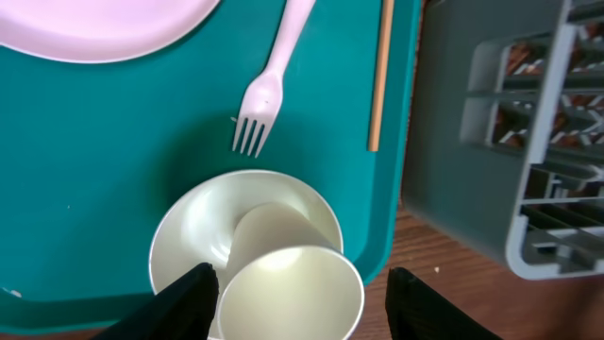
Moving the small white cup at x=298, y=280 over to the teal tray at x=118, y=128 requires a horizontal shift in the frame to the left.
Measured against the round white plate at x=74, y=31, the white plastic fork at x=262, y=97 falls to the right in the image.
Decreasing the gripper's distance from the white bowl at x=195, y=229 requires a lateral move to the left.
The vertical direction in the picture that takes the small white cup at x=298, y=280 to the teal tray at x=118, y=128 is up.
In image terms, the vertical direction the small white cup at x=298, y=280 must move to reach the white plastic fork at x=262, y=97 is up.
